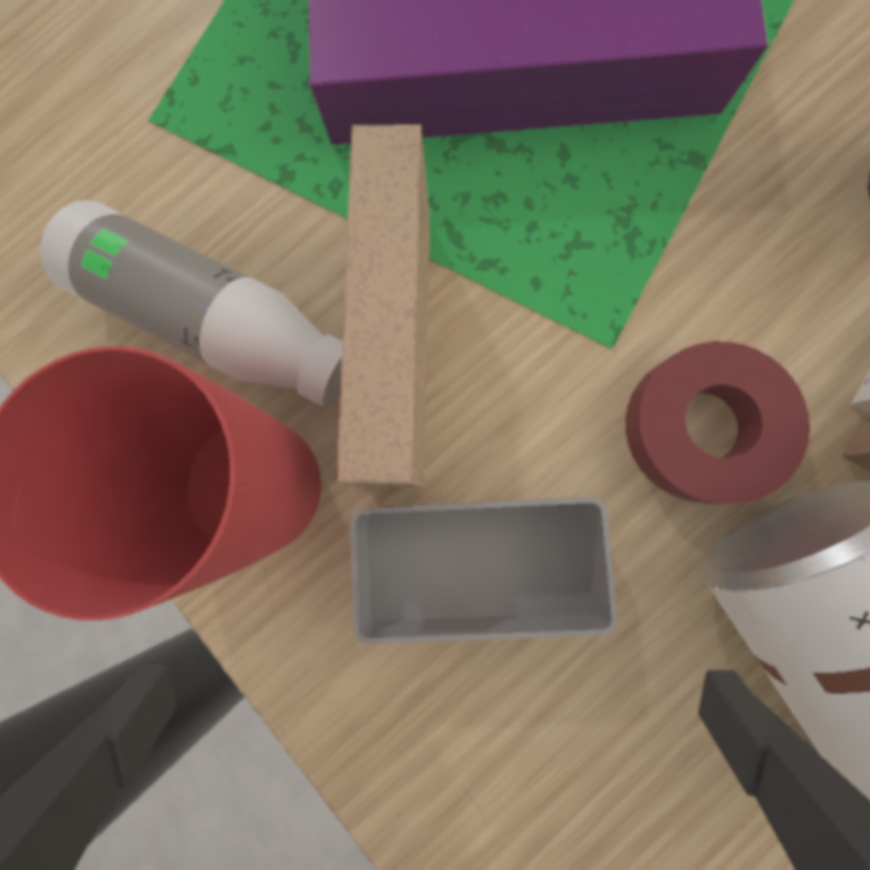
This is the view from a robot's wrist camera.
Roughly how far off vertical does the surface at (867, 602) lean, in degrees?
Approx. 70 degrees.
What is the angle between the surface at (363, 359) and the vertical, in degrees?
Approx. 90 degrees.
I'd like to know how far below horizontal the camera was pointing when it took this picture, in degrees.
Approx. 82 degrees.
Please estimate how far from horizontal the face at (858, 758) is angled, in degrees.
Approx. 67 degrees.
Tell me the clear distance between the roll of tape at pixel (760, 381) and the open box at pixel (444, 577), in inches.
Approx. 1.2 inches.
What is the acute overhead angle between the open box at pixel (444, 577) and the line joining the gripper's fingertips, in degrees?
Approx. 3 degrees.
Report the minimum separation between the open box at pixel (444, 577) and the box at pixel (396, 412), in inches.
Approx. 0.3 inches.
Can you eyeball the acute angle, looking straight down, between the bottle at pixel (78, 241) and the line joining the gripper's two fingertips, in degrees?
Approx. 27 degrees.
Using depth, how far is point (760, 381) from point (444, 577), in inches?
Approx. 6.4 inches.
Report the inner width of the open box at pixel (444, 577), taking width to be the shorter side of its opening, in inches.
Approx. 1.9 inches.
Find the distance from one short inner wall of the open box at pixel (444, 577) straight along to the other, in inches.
Approx. 3.9 inches.
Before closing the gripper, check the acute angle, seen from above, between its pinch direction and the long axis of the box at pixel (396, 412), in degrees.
Approx. 89 degrees.
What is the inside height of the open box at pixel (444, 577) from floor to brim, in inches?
Approx. 1.1 inches.
